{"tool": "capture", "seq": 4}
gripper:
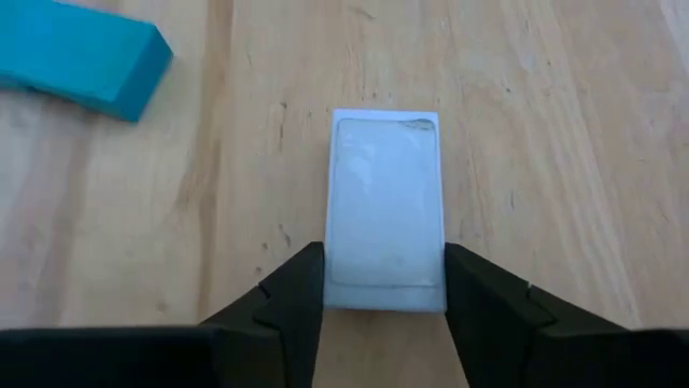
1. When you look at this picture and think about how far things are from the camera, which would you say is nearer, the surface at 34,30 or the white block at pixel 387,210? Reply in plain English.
The white block at pixel 387,210 is nearer the lens.
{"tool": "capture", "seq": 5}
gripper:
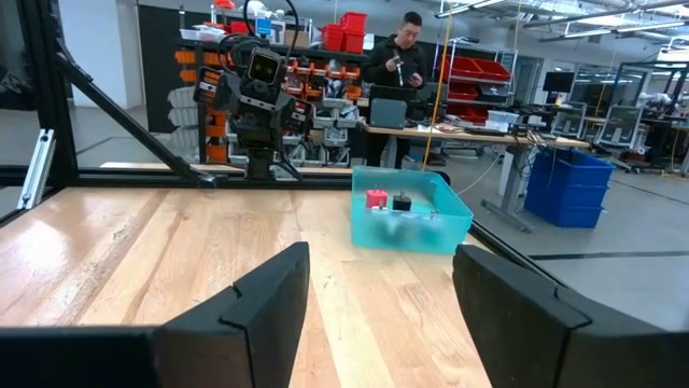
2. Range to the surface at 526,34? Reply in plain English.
It's roughly 188.7 in from the lens.
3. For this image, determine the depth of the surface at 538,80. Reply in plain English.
Its depth is about 192.2 in.
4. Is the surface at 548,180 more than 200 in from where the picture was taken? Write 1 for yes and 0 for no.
0
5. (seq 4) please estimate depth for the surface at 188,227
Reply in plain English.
I'd estimate 4.6 in.
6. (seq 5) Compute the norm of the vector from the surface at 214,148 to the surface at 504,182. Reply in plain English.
Around 99.6 in, point to point.
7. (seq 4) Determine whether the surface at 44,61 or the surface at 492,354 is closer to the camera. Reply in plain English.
Should be the surface at 492,354.
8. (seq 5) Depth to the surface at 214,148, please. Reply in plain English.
The surface at 214,148 sits about 101.2 in away.
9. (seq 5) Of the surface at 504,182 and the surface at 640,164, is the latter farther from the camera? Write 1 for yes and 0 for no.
1
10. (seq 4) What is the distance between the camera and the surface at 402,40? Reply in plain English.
5.6 in, roughly.
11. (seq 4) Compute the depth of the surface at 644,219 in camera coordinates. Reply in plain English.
About 4.7 in from the camera.
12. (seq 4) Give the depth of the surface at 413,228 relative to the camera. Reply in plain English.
3.9 in from the camera.
